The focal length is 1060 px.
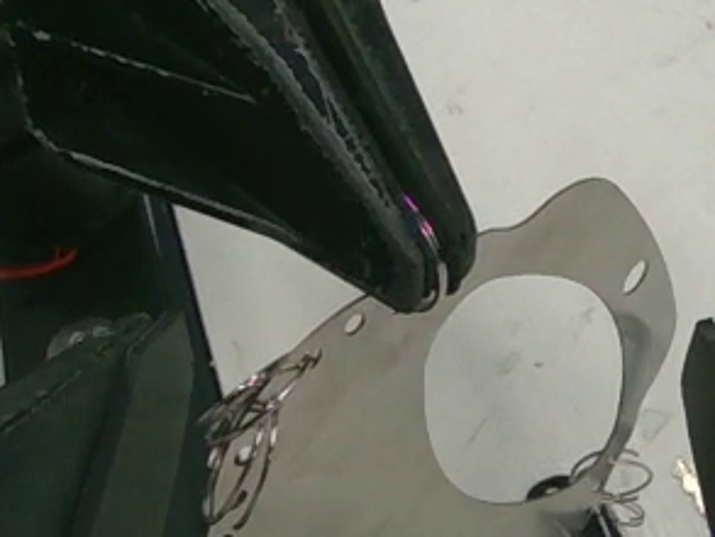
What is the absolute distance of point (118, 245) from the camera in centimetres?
48.0

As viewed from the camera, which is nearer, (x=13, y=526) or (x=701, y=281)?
(x=13, y=526)

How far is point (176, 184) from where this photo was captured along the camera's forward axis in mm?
180

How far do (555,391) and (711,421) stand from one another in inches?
10.36

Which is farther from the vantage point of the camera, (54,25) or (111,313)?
(111,313)

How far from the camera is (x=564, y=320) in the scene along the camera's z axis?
414 millimetres

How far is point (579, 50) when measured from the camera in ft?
1.655

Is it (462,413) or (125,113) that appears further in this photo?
(462,413)

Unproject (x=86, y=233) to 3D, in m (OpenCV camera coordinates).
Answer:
(-0.118, -0.016, 0.479)

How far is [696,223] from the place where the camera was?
1.409ft

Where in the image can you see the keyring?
(369, 479)

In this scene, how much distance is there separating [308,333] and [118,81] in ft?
0.869

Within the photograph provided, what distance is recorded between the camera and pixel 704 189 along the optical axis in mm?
439

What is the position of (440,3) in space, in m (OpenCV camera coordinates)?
(0.044, -0.139, 0.548)

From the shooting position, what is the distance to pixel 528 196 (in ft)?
1.499

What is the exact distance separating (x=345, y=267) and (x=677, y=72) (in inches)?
14.37

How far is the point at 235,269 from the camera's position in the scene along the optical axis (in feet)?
1.533

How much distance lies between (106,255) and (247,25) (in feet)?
1.127
